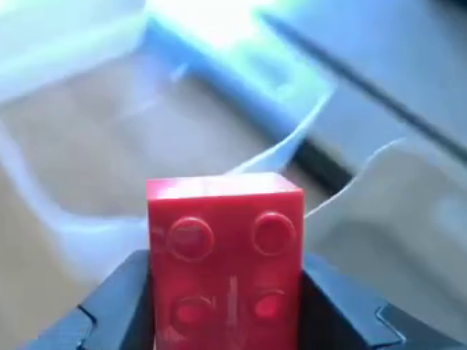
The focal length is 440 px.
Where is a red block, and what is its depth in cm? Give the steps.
Pixel: (226, 219)
Endpoints: (154, 304), (297, 304)
Apparent span = 297 - 154 = 143 px
Real span: about 2.9 cm
Depth = focal length * real span / apparent span = 440 * 2.9 / 143 = 8.9 cm
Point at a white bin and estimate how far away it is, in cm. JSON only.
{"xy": [418, 231], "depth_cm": 27.3}
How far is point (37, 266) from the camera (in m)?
0.279
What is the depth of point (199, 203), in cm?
8.6
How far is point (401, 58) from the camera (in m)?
2.018
